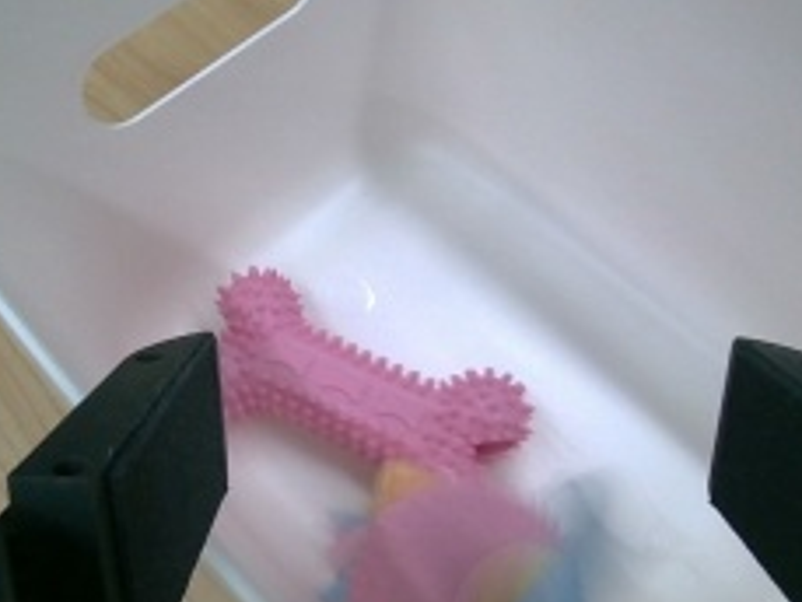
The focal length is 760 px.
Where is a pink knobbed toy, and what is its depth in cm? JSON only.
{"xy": [302, 379], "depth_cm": 24.8}
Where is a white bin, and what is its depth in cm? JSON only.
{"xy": [583, 155], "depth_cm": 27.2}
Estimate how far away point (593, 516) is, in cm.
25.4
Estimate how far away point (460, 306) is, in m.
0.29
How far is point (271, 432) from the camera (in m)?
0.26
